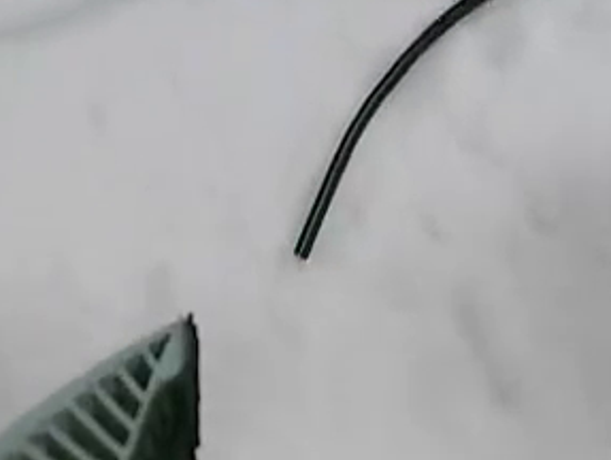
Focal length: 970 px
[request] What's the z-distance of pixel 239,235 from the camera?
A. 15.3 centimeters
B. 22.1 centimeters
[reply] B. 22.1 centimeters
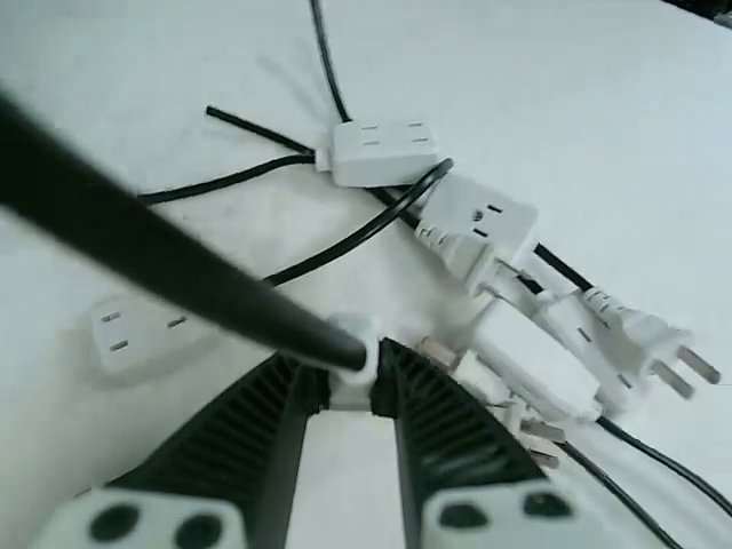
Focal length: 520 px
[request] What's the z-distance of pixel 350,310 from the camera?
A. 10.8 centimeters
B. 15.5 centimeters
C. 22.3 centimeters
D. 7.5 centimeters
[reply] C. 22.3 centimeters
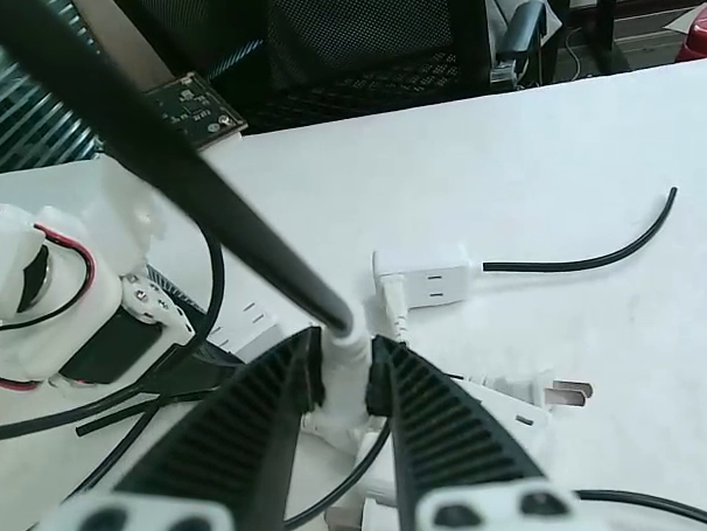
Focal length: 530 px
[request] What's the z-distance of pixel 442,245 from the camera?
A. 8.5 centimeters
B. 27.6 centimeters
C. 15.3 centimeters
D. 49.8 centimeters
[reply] B. 27.6 centimeters
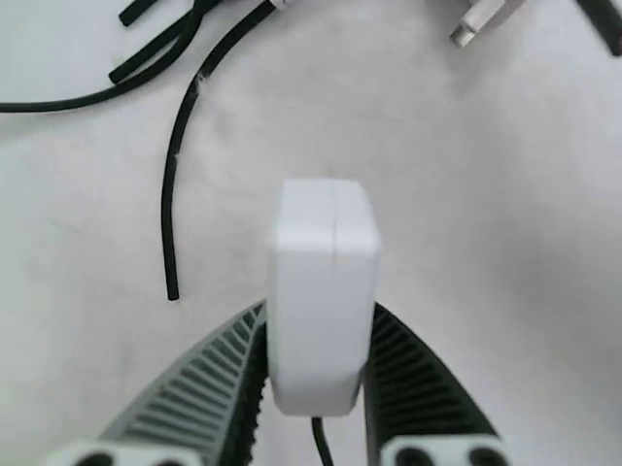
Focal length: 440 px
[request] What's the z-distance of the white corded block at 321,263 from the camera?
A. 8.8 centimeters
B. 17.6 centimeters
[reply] A. 8.8 centimeters
